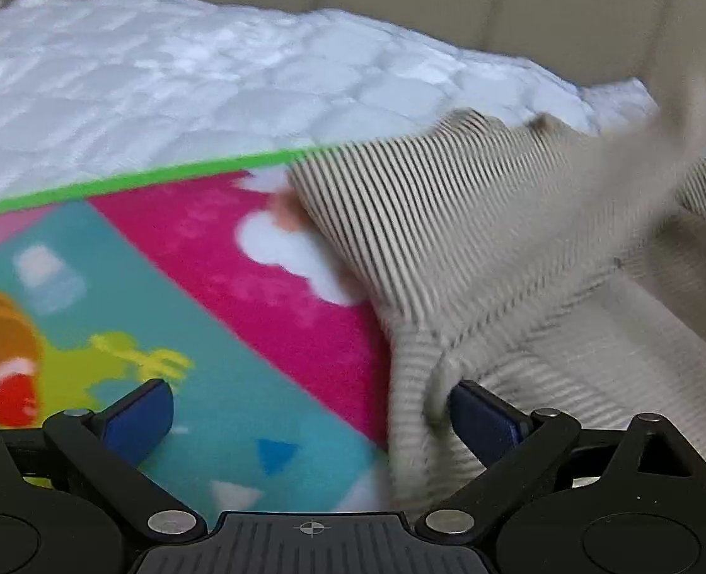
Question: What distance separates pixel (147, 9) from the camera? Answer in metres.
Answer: around 0.420 metres

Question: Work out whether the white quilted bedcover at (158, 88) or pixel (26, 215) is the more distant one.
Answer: the white quilted bedcover at (158, 88)

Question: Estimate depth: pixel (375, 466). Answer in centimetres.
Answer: around 14.6 centimetres

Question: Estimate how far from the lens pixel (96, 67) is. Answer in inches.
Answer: around 12.0 inches

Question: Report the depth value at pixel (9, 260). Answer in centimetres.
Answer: around 16.4 centimetres

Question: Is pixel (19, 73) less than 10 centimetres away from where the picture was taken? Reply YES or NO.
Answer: NO

